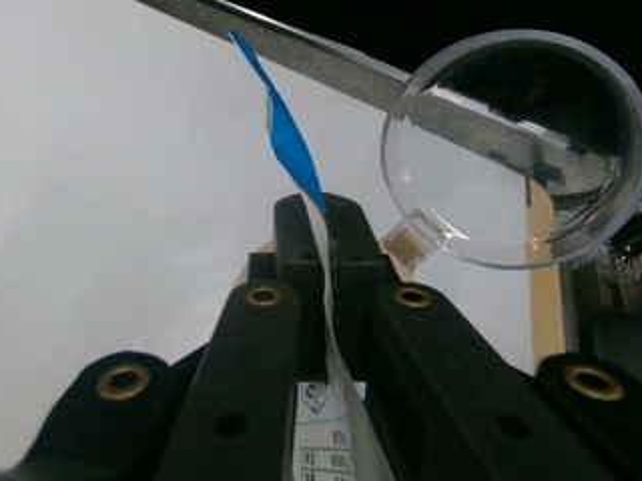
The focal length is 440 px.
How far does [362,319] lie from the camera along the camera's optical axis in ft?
0.303

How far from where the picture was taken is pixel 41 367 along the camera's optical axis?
197 millimetres

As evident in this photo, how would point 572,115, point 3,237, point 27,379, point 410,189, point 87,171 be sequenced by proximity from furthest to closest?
point 87,171 > point 3,237 > point 27,379 > point 410,189 > point 572,115

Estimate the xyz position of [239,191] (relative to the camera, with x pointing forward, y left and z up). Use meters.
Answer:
(0.286, 0.055, 0.033)

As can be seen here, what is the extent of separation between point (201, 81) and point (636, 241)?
149.3 cm

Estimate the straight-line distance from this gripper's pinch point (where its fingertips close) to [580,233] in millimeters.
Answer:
91

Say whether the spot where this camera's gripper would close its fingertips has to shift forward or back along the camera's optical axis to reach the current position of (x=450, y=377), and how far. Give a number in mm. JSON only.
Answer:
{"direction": "back", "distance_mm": 50}

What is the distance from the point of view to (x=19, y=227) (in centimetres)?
22.4

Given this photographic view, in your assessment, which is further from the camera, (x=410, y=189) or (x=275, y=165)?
(x=275, y=165)

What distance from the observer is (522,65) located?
0.463 ft

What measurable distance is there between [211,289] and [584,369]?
0.675 ft

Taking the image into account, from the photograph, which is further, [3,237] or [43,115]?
[43,115]

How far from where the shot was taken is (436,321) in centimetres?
7.4

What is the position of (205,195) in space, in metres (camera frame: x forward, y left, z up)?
(0.275, 0.075, 0.029)

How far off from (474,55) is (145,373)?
133mm

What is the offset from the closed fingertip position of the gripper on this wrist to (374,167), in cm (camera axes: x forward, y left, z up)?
(22.9, -4.0, 5.9)

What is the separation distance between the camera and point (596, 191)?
0.146 meters

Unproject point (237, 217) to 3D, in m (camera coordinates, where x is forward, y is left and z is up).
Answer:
(0.276, 0.054, 0.015)

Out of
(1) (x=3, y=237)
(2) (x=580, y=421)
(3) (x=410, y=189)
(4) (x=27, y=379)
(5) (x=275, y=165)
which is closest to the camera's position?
(2) (x=580, y=421)

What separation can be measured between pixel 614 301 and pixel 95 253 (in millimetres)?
1458

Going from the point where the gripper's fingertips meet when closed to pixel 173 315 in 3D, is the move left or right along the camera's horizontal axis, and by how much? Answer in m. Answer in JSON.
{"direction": "left", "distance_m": 0.081}

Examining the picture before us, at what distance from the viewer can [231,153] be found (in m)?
0.300

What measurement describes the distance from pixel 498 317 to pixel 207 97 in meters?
0.261

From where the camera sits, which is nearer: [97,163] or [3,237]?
[3,237]

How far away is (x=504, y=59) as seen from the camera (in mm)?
142

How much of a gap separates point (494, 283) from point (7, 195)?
1.053 ft

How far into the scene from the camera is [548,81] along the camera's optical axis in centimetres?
14.1
